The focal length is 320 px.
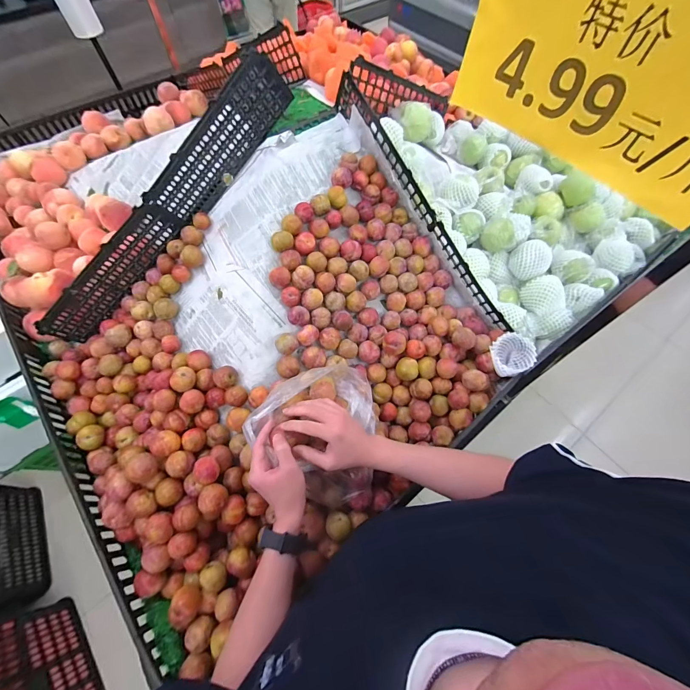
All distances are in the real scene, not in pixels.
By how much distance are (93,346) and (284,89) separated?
2.252 feet

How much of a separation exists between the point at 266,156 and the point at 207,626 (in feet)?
2.890

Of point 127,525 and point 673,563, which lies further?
point 127,525

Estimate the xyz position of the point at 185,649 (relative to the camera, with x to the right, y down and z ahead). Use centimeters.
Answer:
(-24.9, 47.5, 50.4)

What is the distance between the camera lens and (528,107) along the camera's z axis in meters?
0.356

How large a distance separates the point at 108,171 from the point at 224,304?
63.3cm

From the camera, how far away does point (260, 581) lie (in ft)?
1.377

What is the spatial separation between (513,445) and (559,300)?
1.160 meters

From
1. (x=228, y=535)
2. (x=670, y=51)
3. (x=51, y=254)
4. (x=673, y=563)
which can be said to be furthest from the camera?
(x=51, y=254)

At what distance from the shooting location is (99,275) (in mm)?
708

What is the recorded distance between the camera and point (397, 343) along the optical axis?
2.192ft

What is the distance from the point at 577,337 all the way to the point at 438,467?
0.308 metres

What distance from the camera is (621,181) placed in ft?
1.053

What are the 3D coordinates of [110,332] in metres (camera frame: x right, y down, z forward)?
(-0.500, -0.026, 0.690)

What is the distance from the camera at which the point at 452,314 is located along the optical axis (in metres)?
0.739

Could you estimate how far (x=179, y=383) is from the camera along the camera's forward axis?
599 millimetres

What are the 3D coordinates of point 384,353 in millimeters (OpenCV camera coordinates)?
(85, 19, 699)

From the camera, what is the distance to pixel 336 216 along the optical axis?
70.1 cm

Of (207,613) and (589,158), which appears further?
(207,613)

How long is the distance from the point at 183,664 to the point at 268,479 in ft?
1.039

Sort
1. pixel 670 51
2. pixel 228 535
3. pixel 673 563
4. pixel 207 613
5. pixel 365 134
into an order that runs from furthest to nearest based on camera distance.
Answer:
pixel 365 134 > pixel 228 535 > pixel 207 613 > pixel 670 51 > pixel 673 563

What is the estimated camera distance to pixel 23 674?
0.987 metres

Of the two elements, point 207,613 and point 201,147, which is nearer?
point 207,613
